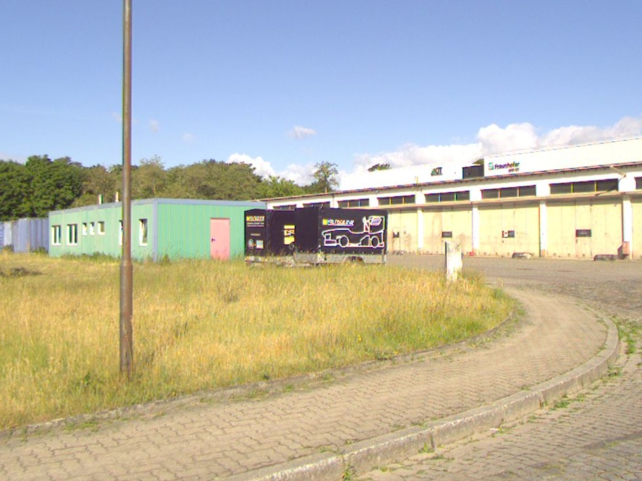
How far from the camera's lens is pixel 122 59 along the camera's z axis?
6005mm

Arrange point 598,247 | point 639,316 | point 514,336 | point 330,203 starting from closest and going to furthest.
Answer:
point 514,336 → point 639,316 → point 598,247 → point 330,203

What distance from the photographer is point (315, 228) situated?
2435cm

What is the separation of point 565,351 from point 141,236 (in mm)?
25535

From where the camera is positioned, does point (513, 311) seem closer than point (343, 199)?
Yes

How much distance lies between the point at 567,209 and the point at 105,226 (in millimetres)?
29530

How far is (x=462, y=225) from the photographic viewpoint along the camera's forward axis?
53862 mm

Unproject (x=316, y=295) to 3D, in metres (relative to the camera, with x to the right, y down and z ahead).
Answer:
(-0.08, 0.82, 10.81)

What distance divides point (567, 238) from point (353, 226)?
26.0 metres

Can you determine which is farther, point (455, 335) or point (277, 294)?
point (277, 294)

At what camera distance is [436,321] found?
31.7 ft

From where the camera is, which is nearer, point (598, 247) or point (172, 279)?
point (172, 279)

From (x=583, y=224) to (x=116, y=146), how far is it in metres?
43.6

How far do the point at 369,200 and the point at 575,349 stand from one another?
177ft

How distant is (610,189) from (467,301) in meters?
35.5

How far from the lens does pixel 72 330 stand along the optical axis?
26.1 feet

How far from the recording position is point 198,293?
1357cm

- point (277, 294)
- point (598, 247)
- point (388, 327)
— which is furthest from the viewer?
point (598, 247)

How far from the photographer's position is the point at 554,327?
10679 mm

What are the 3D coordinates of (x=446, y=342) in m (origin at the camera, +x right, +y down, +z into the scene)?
(1.56, 1.23, 8.89)

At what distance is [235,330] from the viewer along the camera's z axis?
27.0 feet

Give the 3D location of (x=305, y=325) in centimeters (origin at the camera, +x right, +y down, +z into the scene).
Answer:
(-19, 93, 797)

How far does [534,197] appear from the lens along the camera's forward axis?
48.5 m
